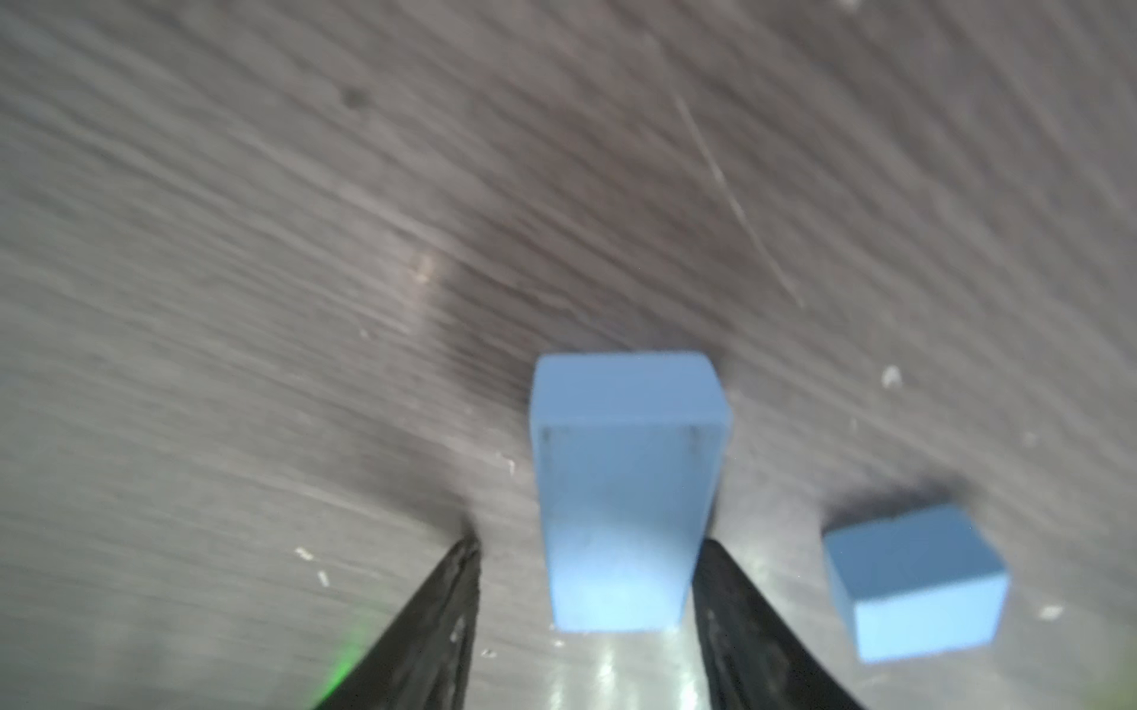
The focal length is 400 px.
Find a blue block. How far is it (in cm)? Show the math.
Pixel: (918, 578)
Edges: (904, 515), (936, 653)
Size in the image = sqrt((936 - 904)^2 + (653 - 515)^2) = 142 px
Actual size: about 3.0 cm
Distance = focal length * actual size / size in the image = 400 * 3.0 / 142 = 8.5 cm
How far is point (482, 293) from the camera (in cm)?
6.1
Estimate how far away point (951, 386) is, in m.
0.071
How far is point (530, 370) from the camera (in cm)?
6.8
